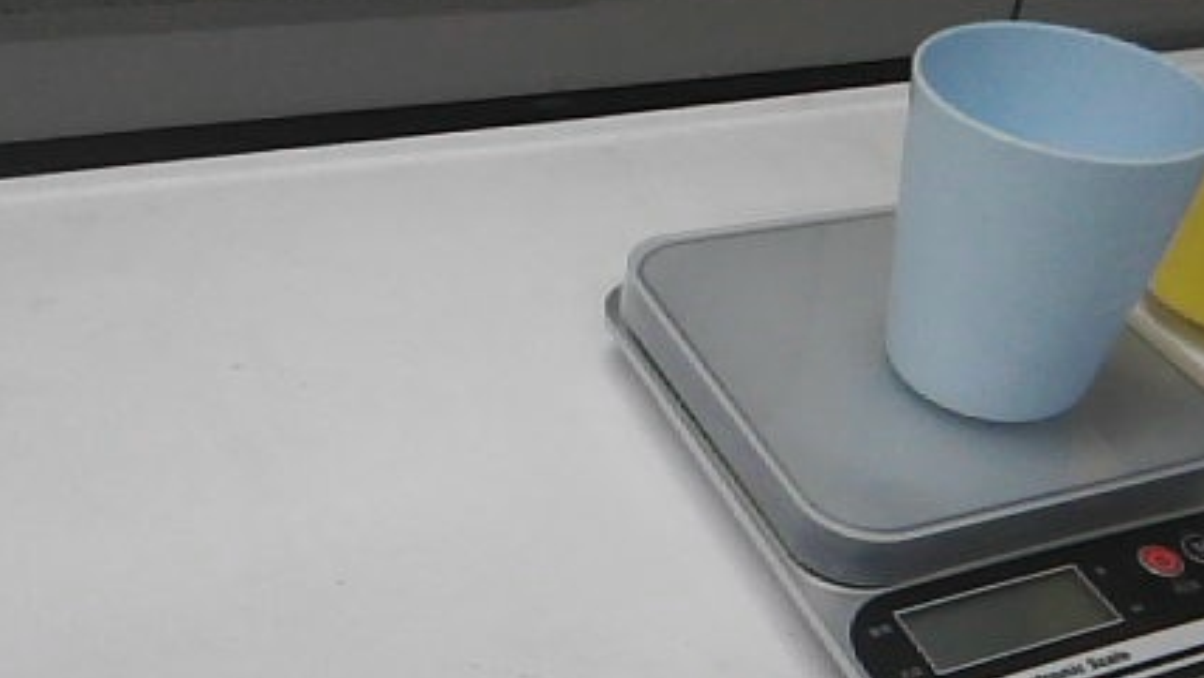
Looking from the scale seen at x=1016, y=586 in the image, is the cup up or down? up
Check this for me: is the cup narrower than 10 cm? Yes
